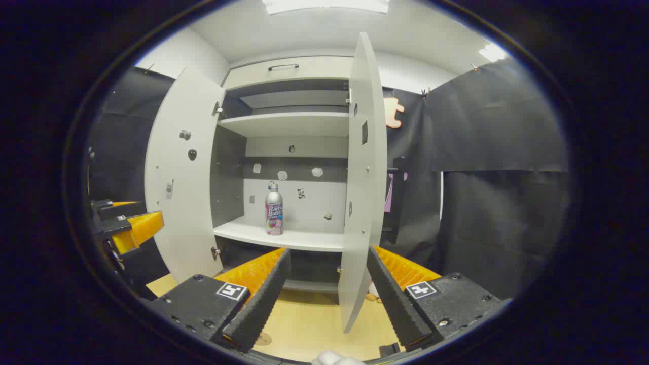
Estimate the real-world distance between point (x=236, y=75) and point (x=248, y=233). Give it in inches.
28
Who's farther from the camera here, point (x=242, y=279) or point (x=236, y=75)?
point (x=236, y=75)
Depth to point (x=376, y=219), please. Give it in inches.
8
